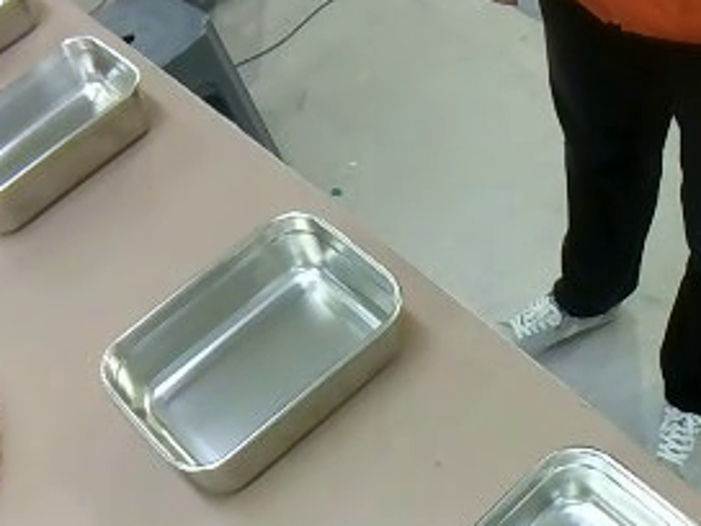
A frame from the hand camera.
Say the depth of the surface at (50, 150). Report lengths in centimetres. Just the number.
74.5
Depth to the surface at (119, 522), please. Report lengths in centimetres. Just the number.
58.6
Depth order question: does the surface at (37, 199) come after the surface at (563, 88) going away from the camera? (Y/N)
N
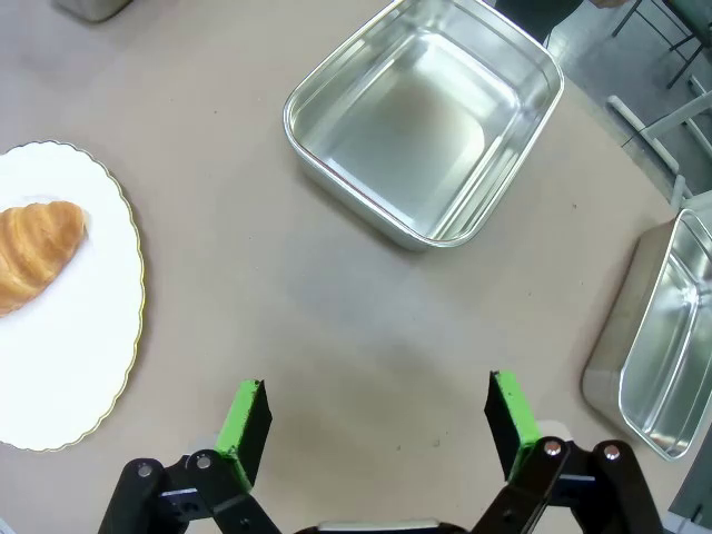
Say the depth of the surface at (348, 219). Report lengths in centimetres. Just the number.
25.7
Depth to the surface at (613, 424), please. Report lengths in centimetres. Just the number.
26.8
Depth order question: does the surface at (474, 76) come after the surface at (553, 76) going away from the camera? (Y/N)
Y
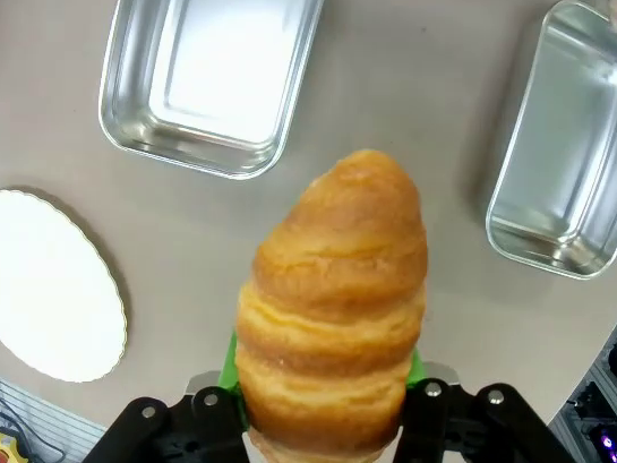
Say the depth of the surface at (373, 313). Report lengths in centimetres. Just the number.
9.7
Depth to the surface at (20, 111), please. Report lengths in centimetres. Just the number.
29.3
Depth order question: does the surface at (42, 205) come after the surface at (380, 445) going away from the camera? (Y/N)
Y
